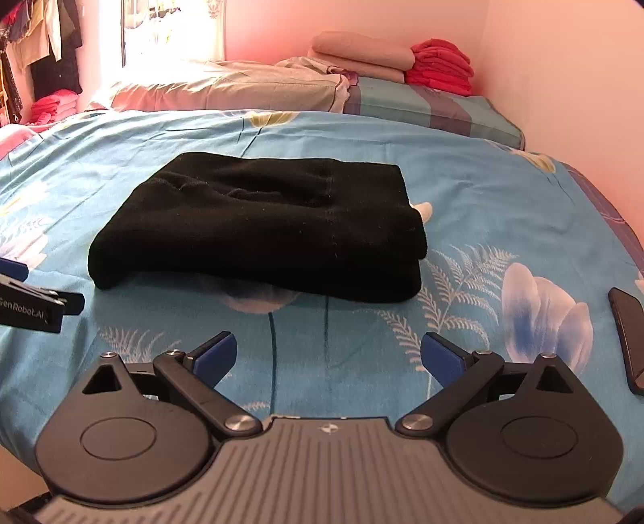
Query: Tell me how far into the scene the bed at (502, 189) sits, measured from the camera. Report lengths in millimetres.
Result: 409 millimetres.
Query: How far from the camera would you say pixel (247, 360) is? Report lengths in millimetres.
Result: 180 millimetres.
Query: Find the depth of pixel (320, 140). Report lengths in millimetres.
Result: 472 millimetres.
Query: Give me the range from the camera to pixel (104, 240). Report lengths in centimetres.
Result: 19 centimetres.
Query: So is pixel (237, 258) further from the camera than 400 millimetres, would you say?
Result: No.
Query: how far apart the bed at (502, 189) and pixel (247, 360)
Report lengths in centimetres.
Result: 44 centimetres.
